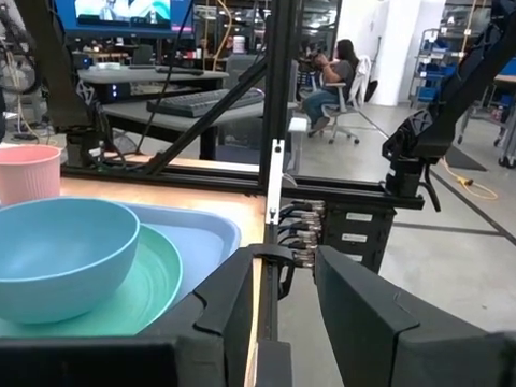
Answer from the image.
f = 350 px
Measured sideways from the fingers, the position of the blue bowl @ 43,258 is 22.0 cm left.
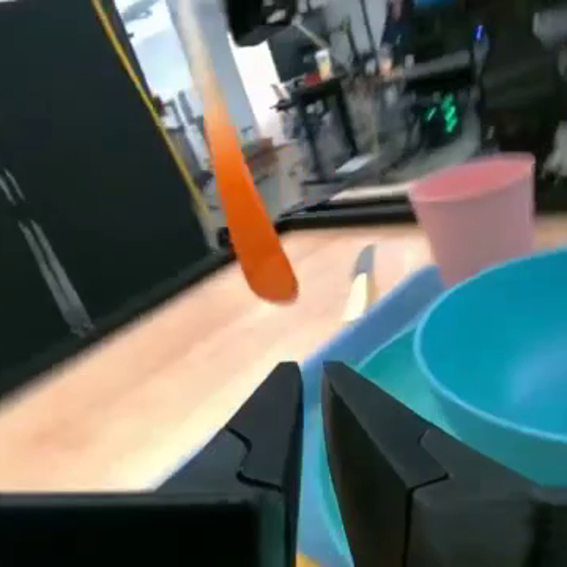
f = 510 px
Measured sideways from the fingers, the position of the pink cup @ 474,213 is 12.7 cm right.
